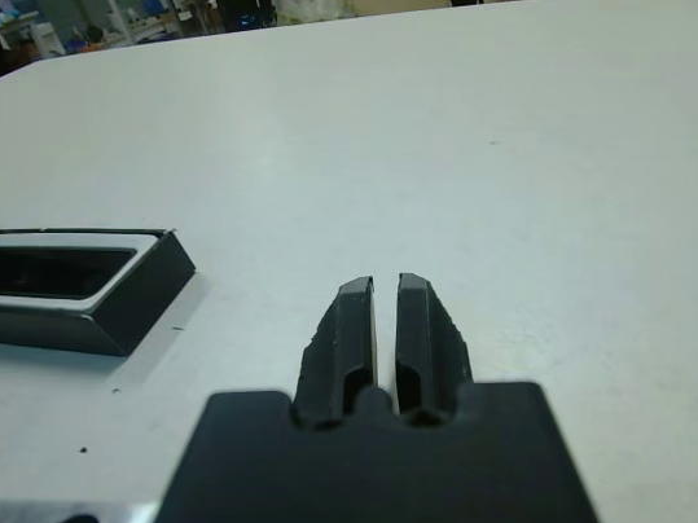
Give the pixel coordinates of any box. x=71, y=288
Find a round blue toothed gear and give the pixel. no round blue toothed gear in view
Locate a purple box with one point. not visible
